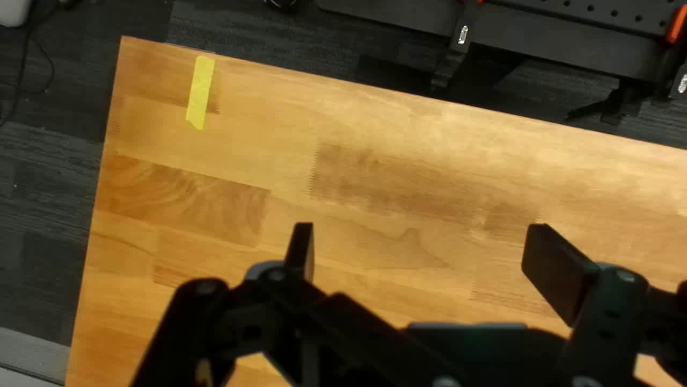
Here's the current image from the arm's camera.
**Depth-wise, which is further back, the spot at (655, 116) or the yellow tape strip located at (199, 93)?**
The spot at (655, 116).

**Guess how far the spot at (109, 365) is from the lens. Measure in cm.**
Roughly 52.7 centimeters.

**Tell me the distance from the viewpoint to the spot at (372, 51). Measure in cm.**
Roughly 119.1 centimeters.

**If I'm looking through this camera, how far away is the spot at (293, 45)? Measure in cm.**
Roughly 121.6 centimeters.

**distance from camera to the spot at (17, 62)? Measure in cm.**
Roughly 133.9 centimeters.

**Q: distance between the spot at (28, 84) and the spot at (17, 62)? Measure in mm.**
Roughly 85 millimeters.

